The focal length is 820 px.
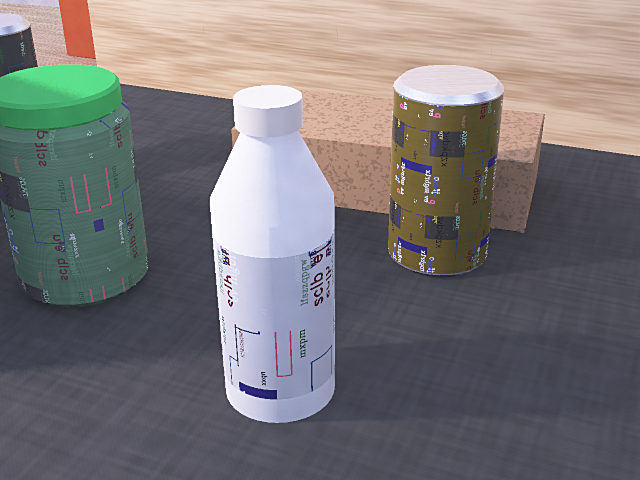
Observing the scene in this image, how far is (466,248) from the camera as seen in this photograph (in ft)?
1.699

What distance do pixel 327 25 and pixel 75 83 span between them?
0.410 meters

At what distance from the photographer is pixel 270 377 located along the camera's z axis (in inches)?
15.65

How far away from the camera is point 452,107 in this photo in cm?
46.9

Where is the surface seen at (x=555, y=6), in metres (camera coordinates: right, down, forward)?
(0.210, -0.208, 0.735)

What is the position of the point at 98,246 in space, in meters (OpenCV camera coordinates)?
(-0.130, 0.004, 0.484)

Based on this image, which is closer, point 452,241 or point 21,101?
point 21,101

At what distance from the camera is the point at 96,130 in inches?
17.97

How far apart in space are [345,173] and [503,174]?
0.114m

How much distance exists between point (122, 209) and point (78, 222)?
28mm

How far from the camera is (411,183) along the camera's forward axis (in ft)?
1.648

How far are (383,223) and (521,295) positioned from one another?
125 millimetres

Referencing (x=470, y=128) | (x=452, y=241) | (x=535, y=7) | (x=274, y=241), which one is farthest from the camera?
(x=535, y=7)

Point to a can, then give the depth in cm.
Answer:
(443, 168), 48.8 cm

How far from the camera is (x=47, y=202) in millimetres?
462

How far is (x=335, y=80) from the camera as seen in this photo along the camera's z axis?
2.805 feet

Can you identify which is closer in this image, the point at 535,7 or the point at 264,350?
the point at 264,350

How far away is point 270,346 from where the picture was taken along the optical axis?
389 mm
